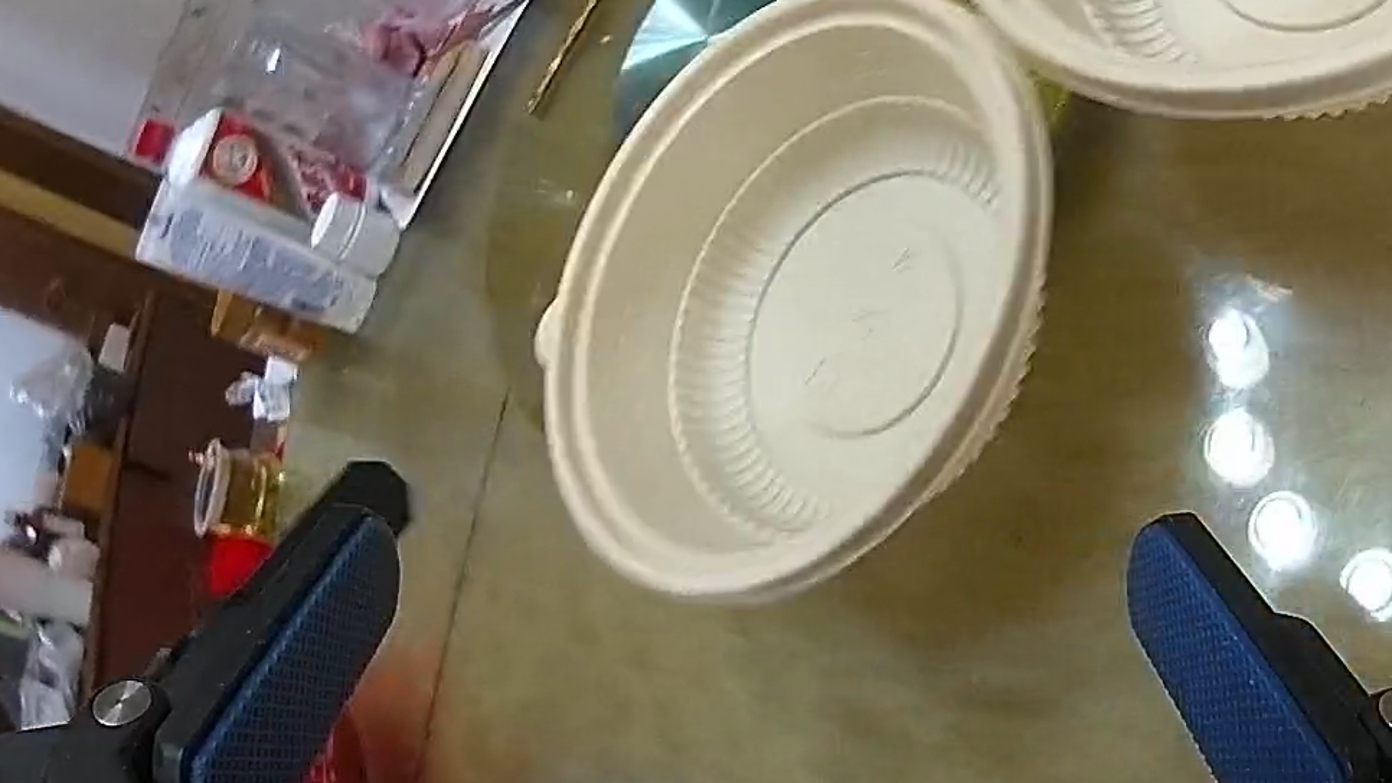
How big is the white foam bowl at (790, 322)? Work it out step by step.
Actual size ≈ 13.7 cm
Edges: (657, 588), (951, 0)
Size in the image = √((951 - 657)² + (588 - 0)²) = 657 px
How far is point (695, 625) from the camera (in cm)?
27.4
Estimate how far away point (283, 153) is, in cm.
54.5
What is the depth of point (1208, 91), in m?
0.12
